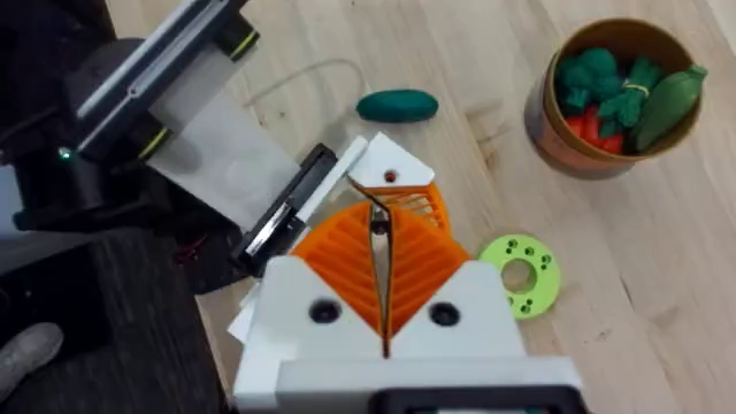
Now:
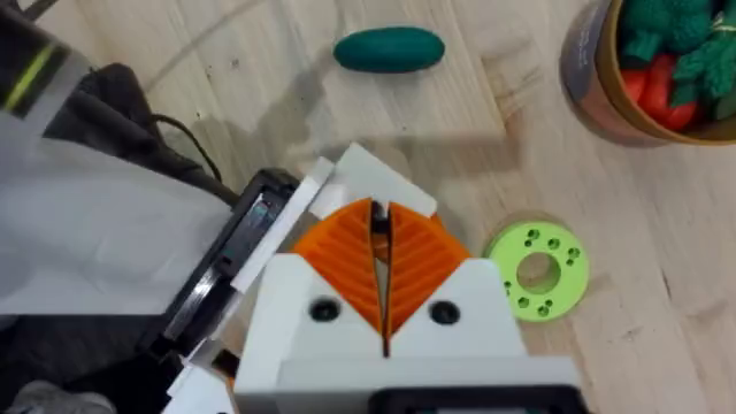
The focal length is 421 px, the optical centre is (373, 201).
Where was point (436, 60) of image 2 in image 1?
[432, 114]
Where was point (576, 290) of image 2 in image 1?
[551, 290]
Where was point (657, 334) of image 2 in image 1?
[625, 335]
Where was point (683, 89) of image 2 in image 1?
[607, 124]
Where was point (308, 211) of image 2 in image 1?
[345, 177]
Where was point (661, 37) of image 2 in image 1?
[588, 91]
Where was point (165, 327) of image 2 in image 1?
[247, 245]
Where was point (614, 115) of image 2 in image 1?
[562, 145]
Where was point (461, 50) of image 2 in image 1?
[451, 108]
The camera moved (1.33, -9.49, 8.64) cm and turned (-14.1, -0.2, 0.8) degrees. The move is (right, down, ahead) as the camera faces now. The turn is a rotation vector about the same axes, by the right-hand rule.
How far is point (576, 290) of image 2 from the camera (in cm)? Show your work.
In image 1: (551, 290)
Lens distortion: small
Corrected for the turn = (551, 290) rotated by (14.1, 0.2, -0.8) degrees = (550, 183)
Shift in y = 183 - 290 = -107 px
Pixels from centre = 183 - 201 = -18 px
Depth = (focal length * move down - pixels from centre * move ahead) / shift = (421 * (-9.49) - (-18) * 8.64) / (-107) = (-3995.29 - (-155.52)) / (-107) = -3839.77 / (-107) = 35.9 cm
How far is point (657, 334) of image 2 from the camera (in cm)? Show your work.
In image 1: (625, 335)
Lens distortion: small
Corrected for the turn = (625, 335) rotated by (14.1, 0.2, -0.8) degrees = (617, 224)
Shift in y = 224 - 334 = -110 px
Pixels from centre = 224 - 201 = 23 px
Depth = (focal length * move down - pixels from centre * move ahead) / shift = (421 * (-9.49) - 23 * 8.64) / (-110) = (-3995.29 - 198.72) / (-110) = -4194.01 / (-110) = 38.1 cm
